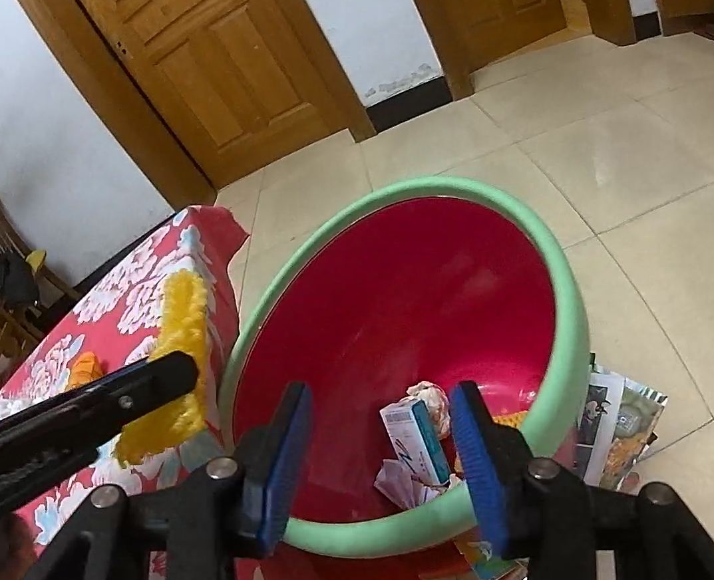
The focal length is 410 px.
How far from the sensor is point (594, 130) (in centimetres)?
104.8

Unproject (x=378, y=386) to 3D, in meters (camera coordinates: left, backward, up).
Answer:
(-0.022, -0.418, -0.101)

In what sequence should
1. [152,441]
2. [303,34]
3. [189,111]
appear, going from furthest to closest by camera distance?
1. [189,111]
2. [303,34]
3. [152,441]

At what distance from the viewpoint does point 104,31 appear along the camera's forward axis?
4.417ft

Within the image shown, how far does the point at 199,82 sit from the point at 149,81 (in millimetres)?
266

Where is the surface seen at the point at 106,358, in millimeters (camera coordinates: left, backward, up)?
(230, -321, -62)

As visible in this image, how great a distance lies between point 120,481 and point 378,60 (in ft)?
5.198

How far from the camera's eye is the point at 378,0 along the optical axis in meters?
1.231

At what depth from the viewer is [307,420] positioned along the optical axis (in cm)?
11.1

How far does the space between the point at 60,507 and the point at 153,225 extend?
73.07 inches

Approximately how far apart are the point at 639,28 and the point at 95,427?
7.231 feet

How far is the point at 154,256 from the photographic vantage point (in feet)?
1.345

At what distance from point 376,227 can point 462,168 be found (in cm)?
100.4

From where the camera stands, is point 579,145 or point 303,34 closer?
point 579,145

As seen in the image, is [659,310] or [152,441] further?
[659,310]

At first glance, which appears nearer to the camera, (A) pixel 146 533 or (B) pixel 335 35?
(A) pixel 146 533

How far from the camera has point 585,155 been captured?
1000 mm

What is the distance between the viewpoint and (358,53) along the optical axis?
137.9cm

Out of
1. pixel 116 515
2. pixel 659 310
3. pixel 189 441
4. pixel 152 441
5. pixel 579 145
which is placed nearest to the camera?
pixel 116 515

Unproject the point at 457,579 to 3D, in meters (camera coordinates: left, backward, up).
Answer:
(-0.153, -0.517, -0.462)

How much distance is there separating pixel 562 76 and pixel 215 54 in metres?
1.474

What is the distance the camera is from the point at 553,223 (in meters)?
0.904

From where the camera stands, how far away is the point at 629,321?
659 millimetres
